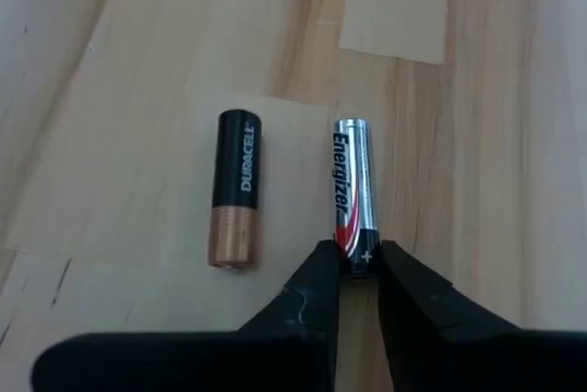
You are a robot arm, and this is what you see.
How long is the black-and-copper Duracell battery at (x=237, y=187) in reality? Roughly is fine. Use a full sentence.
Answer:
Along its longest axis, the black-and-copper Duracell battery at (x=237, y=187) measures 5 centimeters.
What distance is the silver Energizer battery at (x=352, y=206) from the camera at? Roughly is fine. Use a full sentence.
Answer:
The silver Energizer battery at (x=352, y=206) is at a depth of 11 centimeters.
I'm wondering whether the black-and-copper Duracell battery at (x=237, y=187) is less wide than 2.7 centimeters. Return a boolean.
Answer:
true
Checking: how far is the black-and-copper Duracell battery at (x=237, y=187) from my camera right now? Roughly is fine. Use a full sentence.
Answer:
The z-distance from the camera to the black-and-copper Duracell battery at (x=237, y=187) is 11 centimeters.
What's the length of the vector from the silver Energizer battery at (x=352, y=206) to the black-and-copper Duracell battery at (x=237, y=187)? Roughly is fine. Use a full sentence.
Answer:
Taking depth into account, the silver Energizer battery at (x=352, y=206) and the black-and-copper Duracell battery at (x=237, y=187) are 3 centimeters apart.
